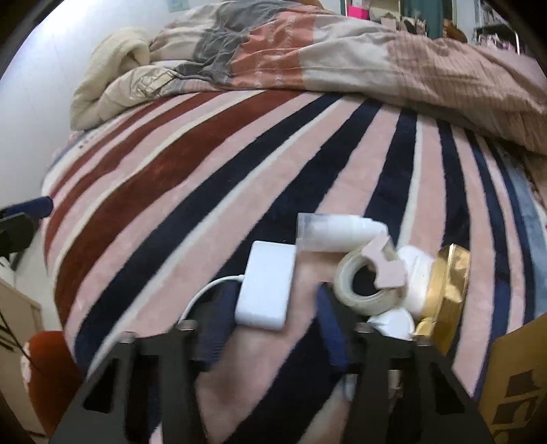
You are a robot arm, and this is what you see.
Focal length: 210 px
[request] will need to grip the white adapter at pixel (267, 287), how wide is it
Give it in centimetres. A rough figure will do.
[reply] 3 cm
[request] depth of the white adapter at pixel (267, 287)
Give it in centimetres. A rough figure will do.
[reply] 11 cm
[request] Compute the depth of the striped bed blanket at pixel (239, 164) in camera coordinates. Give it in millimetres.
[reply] 194 mm
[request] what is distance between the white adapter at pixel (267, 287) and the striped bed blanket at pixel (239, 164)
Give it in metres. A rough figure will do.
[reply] 0.13 m
